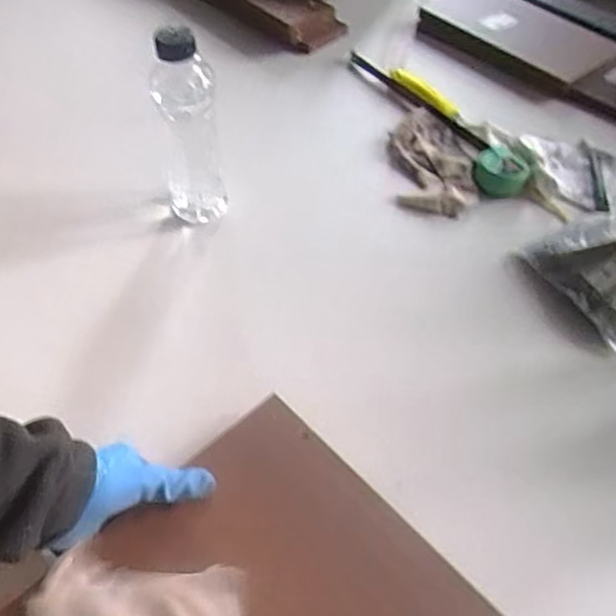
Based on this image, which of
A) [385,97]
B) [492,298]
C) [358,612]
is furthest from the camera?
[385,97]

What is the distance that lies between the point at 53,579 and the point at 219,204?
456 mm

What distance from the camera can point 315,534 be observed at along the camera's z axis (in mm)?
477

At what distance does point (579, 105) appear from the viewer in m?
1.024

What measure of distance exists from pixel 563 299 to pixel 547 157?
11.01 inches

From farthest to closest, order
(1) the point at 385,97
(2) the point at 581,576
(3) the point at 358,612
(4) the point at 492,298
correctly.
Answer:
1. (1) the point at 385,97
2. (4) the point at 492,298
3. (2) the point at 581,576
4. (3) the point at 358,612

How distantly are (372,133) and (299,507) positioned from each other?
0.601m

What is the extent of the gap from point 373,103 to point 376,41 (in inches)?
7.57

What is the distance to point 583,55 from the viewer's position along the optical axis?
1.120 m

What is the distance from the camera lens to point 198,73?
0.600 meters

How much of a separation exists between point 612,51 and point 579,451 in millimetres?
824

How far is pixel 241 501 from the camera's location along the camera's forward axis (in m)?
0.489

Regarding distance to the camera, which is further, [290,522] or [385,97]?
[385,97]

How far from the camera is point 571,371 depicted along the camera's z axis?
63.4cm

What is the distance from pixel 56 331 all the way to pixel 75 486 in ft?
1.018

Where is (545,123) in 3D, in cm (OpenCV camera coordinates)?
(41.2, -32.0, 103.7)

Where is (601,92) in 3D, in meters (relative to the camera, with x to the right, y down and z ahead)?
(0.490, -0.359, 1.000)

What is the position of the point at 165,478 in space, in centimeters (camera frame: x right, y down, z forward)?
(-10.9, 13.0, 45.9)

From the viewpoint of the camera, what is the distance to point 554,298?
2.223 feet

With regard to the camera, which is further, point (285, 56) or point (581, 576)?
point (285, 56)

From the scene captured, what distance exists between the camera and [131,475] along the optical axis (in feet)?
1.460

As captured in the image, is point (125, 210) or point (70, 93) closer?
point (125, 210)

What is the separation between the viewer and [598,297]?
2.141ft
